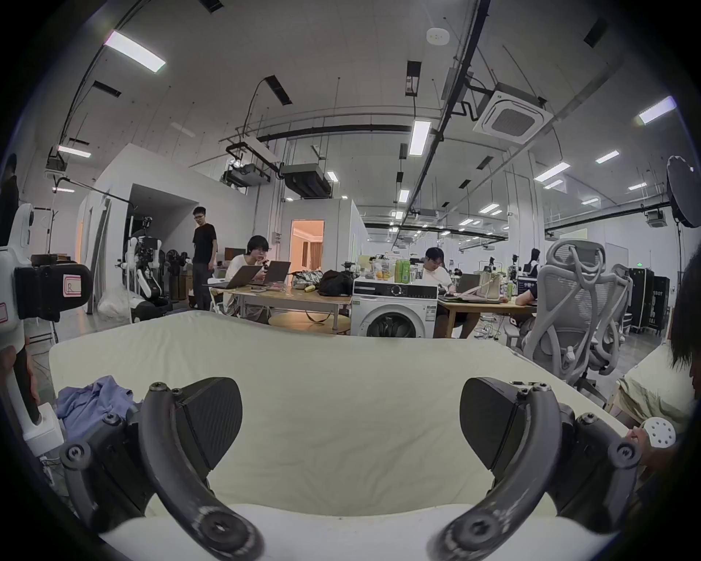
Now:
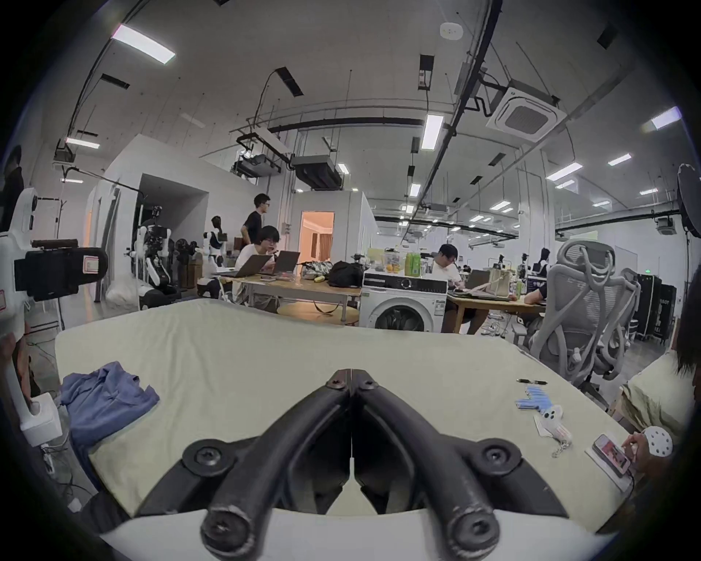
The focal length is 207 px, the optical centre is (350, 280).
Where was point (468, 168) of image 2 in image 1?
[456, 173]
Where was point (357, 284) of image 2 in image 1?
[347, 293]
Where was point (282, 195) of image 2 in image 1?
[272, 204]
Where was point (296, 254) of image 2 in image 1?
[286, 264]
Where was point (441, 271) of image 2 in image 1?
[430, 276]
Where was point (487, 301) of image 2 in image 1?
[478, 304]
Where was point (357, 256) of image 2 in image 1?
[348, 264]
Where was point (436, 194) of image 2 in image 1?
[425, 199]
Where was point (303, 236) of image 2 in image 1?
[293, 245]
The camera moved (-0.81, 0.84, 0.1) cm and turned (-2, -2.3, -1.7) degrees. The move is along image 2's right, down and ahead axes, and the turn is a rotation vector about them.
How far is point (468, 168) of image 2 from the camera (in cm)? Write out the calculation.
In image 1: (456, 173)
Lens distortion: too large to triangulate
Depth by eye ≈ 674.6 cm
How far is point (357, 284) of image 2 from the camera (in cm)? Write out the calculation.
In image 1: (347, 293)
Lens distortion: small
Corrected for the turn = (347, 293) rotated by (2, 2.3, 1.7) degrees = (355, 286)
Shift in x = 355 - 357 = -2 px, too small to triangulate
Depth by eye ≈ 141.5 cm
